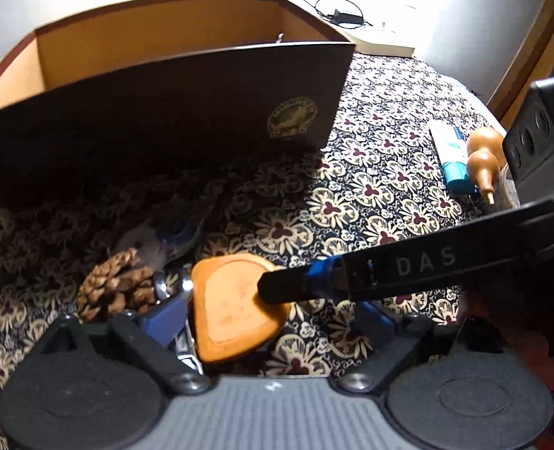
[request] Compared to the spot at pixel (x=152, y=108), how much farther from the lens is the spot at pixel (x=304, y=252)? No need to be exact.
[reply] 2 in
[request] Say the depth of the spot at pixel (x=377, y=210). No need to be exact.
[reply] 9 in
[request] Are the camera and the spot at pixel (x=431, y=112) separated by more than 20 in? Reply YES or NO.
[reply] NO
